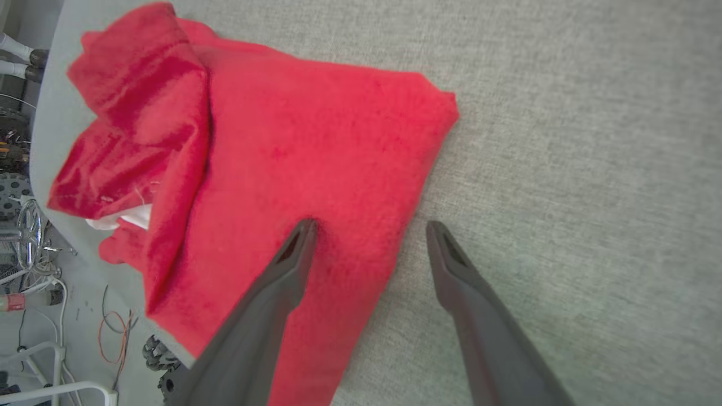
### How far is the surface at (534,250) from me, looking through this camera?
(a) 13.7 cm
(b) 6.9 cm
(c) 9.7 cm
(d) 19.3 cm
(c) 9.7 cm

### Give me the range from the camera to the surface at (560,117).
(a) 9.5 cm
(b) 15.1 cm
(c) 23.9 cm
(a) 9.5 cm

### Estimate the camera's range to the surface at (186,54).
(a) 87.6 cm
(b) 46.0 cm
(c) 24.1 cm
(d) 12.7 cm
(d) 12.7 cm

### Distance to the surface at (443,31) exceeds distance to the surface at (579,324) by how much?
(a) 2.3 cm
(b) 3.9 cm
(a) 2.3 cm

